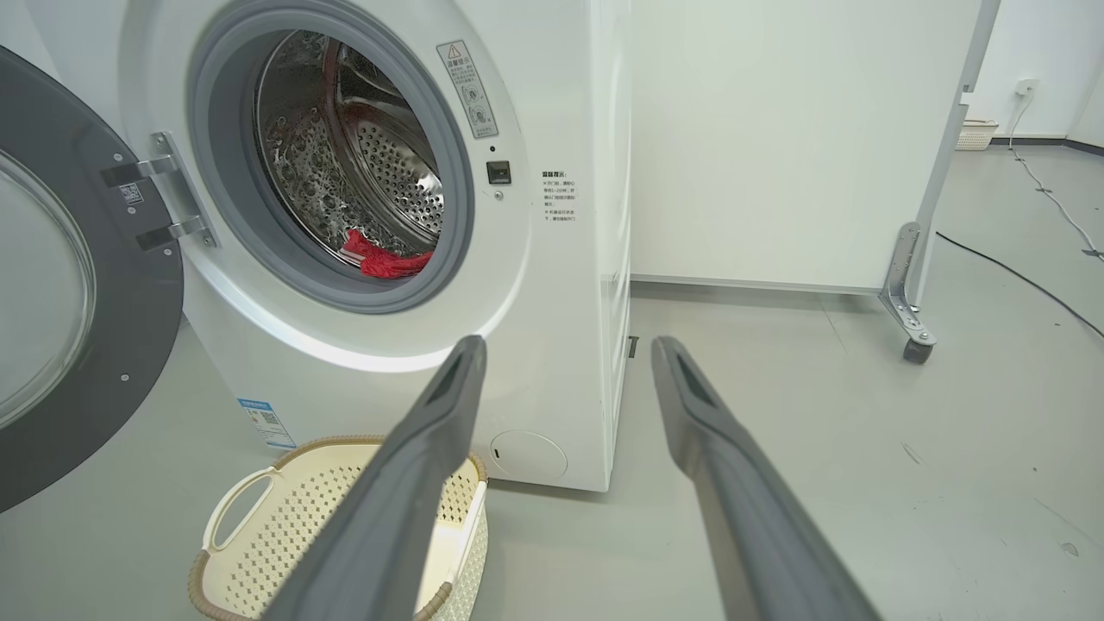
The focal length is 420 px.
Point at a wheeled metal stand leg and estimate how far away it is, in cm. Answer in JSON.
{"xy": [894, 298], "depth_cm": 87.4}
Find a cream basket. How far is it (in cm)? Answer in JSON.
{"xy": [243, 567], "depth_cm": 44.1}
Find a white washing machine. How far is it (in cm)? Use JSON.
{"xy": [500, 166], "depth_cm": 37.9}
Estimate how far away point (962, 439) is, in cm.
63.1
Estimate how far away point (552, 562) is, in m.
0.512
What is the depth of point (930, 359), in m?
0.797
